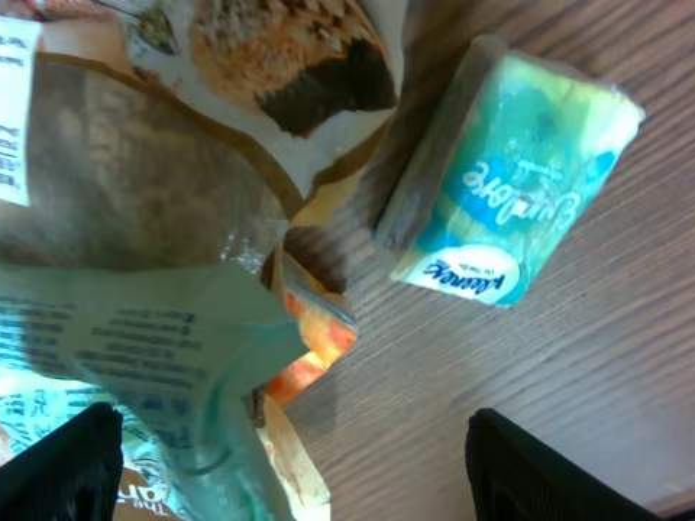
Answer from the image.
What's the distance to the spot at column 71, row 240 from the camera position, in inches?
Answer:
Roughly 3.9 in from the viewpoint.
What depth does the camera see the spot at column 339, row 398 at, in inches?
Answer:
About 8.9 in.
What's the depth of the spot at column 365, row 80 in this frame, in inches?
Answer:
Roughly 4.1 in from the viewpoint.
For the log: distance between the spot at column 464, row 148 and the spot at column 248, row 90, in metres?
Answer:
Somewhere around 0.064 m.
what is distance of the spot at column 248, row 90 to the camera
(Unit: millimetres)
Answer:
Close to 97 mm.
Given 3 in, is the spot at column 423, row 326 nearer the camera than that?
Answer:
no
